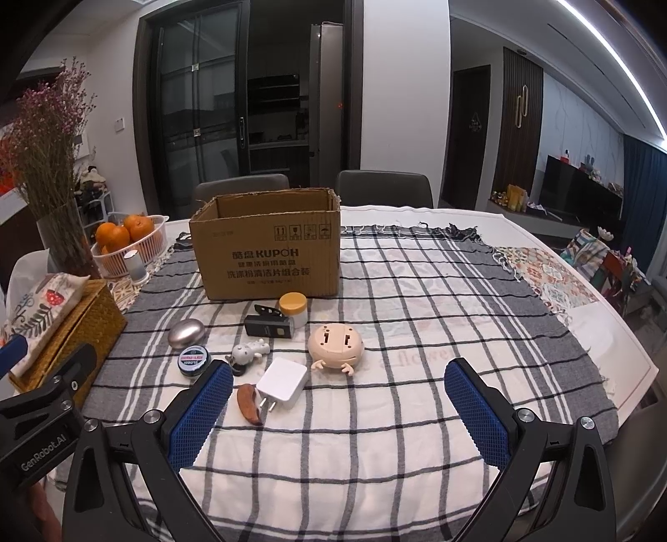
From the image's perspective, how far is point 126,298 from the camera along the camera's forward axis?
0.416m

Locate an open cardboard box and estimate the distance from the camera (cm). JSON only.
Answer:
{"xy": [267, 246], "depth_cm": 36.1}

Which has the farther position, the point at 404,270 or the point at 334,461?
the point at 404,270

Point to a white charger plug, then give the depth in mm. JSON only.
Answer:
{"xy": [282, 385], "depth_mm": 268}

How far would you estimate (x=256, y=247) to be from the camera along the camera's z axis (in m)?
0.360

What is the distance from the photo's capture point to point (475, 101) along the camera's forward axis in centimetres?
225.8

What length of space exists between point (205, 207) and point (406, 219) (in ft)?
1.869

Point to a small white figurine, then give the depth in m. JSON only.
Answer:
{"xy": [248, 352], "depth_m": 0.300}

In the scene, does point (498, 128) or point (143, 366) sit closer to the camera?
point (143, 366)

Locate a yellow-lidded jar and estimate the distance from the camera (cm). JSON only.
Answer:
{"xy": [293, 309], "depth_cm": 35.1}

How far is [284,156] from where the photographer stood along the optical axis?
121.18 inches

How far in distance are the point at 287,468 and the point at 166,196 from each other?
201.3 cm

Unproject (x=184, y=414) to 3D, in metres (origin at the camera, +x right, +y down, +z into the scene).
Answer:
(-0.050, 0.042, 0.066)

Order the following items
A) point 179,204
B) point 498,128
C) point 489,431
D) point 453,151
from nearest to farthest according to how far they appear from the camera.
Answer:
point 489,431 → point 179,204 → point 498,128 → point 453,151

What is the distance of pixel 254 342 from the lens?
322 mm

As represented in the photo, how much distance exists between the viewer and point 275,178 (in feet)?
2.601

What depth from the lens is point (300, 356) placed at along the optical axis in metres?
0.330

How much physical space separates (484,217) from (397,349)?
0.754 m

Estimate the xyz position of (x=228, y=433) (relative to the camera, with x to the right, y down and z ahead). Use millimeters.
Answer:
(-120, 162, 232)

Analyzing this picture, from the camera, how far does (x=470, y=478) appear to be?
0.608 ft

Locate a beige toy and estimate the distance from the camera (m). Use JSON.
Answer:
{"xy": [337, 346], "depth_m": 0.299}

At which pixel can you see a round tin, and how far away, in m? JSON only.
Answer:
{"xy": [193, 361], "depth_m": 0.289}

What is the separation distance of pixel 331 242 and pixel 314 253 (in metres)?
0.030
